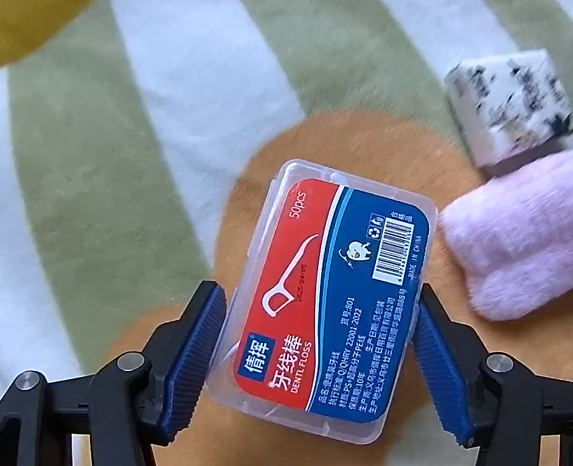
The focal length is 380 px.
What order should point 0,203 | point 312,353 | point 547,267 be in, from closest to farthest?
point 312,353, point 547,267, point 0,203

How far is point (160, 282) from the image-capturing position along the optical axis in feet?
0.472

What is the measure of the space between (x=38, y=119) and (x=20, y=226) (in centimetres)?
5.2

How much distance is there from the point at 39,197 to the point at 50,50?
0.083 metres

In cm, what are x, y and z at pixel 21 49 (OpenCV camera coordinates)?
(-15.5, -9.8, 15.5)

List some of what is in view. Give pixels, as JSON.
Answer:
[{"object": "clear dental floss box", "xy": [329, 298]}]

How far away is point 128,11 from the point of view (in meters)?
0.160

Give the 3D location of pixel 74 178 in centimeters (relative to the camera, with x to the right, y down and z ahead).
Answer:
(-9.4, -2.2, 14.6)

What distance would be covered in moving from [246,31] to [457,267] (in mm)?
145

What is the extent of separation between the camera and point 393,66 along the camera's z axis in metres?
0.160

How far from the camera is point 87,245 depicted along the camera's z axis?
14.3cm

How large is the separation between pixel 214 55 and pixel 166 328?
0.409 ft

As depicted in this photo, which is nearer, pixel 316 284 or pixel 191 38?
pixel 316 284

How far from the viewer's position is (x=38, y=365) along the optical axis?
0.425ft

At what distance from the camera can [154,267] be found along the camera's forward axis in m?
0.145

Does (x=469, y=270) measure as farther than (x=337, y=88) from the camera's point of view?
No

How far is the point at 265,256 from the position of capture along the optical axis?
0.107 meters

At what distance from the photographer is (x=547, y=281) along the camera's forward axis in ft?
0.394
